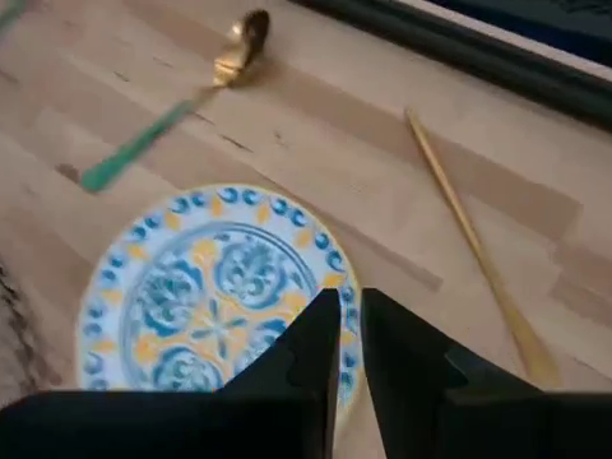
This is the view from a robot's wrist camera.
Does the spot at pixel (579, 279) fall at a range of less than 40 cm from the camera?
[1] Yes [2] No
[1] Yes
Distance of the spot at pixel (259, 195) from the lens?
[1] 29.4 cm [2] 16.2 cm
[1] 29.4 cm
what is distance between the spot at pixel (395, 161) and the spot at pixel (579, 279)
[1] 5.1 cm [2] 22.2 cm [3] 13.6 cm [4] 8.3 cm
[3] 13.6 cm
